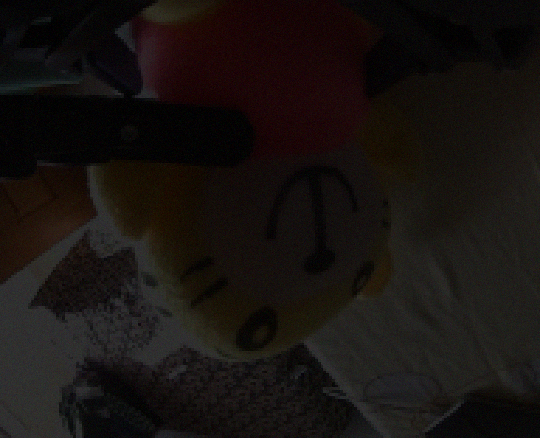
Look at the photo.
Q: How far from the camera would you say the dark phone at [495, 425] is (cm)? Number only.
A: 24.0
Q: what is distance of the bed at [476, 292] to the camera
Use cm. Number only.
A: 19.6
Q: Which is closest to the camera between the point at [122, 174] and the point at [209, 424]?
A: point at [122, 174]
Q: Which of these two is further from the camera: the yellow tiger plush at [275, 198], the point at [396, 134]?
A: point at [396, 134]
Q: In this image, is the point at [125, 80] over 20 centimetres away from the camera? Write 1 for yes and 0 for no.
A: 0
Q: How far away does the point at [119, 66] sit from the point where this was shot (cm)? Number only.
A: 9.9
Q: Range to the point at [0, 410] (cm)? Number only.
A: 133.7
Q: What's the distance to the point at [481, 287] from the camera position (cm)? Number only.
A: 19.3
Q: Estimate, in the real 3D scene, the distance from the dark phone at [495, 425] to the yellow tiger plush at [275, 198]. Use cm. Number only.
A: 32.9
